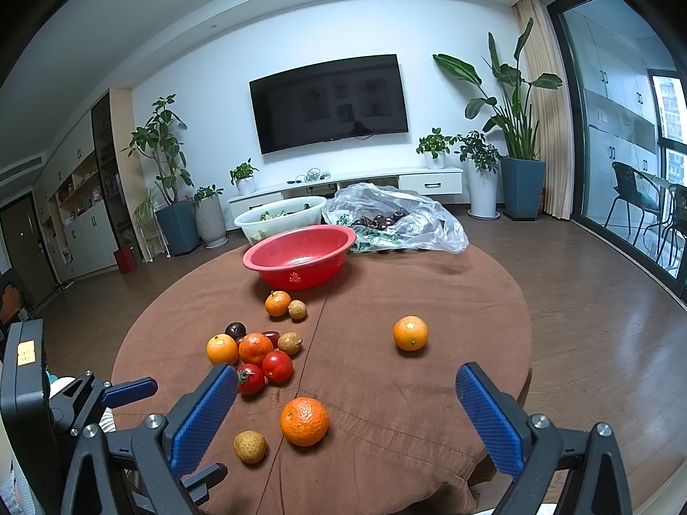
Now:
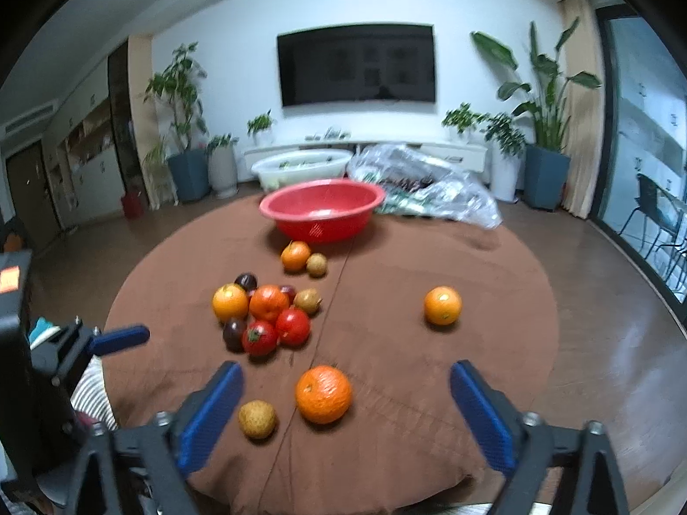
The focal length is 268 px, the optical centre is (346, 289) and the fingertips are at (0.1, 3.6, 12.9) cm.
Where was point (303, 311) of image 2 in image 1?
[285, 352]
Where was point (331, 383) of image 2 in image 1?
[307, 410]
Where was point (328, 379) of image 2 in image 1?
[305, 407]
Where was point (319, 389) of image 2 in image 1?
[298, 416]
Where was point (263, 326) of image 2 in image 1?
[250, 368]
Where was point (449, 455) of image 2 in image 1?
[422, 466]
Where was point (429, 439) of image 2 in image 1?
[402, 454]
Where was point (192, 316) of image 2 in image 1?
[190, 364]
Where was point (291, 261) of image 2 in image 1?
[274, 308]
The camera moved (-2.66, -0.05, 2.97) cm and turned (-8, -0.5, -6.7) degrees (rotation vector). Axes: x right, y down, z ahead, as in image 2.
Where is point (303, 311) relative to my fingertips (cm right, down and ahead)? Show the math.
Same point in image 1: (285, 352)
Lens distortion: too large to triangulate
Estimated depth ≈ 26.2 cm
Right of the camera = (x - centre x) · depth / focal length = (303 - 346) · 26.2 / 268 = -4.2 cm
Down from the camera = (y - centre y) · depth / focal length = (311 - 289) · 26.2 / 268 = 2.2 cm
From the fingertips = (right, down, depth) - fingertips = (-4.2, 2.2, 26.2) - (0.1, 3.6, 12.9) = (-4.3, -1.4, 13.3) cm
Between the fingers? no
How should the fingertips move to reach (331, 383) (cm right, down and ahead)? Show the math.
Same point in image 1: (307, 410)
Lens distortion: too large to triangulate
Estimated depth ≈ 16.9 cm
Right of the camera ≈ -1.0 cm
Down from the camera ≈ 6.2 cm
From the fingertips = (right, down, depth) - fingertips = (-1.0, 6.2, 16.9) - (0.1, 3.6, 12.9) = (-1.1, 2.6, 4.0) cm
Between the fingers? no
